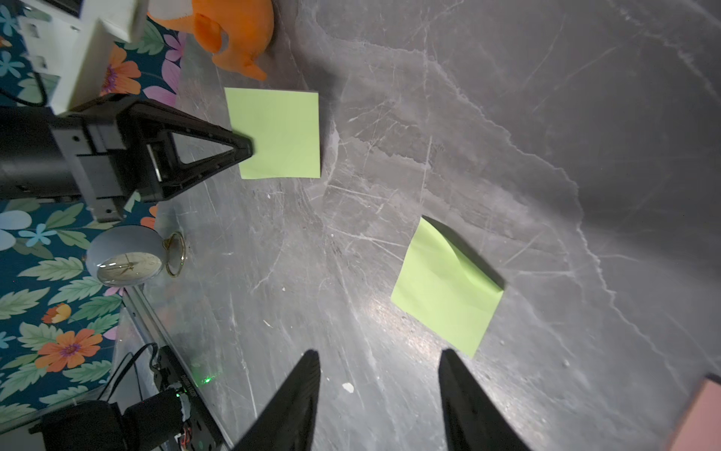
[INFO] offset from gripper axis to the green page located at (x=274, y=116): Left by 3.5 inches / up by 2.5 inches.
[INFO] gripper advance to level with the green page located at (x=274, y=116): 6.9 inches.
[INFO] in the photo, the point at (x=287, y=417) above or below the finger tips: Below.
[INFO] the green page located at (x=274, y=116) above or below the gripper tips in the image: Above.
